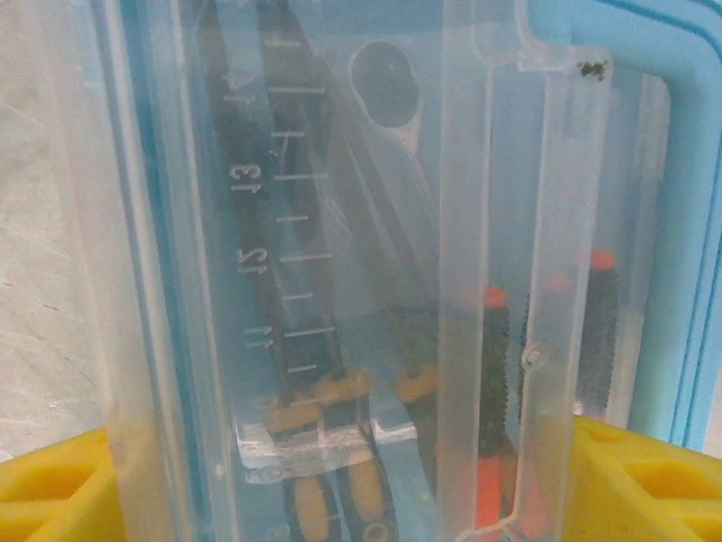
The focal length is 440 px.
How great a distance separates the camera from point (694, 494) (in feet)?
0.221

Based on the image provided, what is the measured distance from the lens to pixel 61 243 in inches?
6.01

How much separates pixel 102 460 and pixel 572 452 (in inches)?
3.13

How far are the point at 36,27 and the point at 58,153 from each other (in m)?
0.037

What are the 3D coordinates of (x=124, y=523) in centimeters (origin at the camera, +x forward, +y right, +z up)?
(7.1, -3.7, -4.0)

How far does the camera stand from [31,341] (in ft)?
0.517

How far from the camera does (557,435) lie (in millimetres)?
82

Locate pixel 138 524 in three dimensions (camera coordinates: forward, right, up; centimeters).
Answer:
(7.3, -3.6, -4.2)

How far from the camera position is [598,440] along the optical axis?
0.254 ft

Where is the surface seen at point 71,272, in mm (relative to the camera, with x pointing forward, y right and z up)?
(156, -101, 0)

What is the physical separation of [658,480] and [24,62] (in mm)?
194

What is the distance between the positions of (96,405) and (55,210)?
7.6cm

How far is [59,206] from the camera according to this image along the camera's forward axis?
150 millimetres

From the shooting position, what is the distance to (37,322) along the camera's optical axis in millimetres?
157

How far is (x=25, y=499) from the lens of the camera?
0.067m

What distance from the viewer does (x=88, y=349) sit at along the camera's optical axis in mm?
164
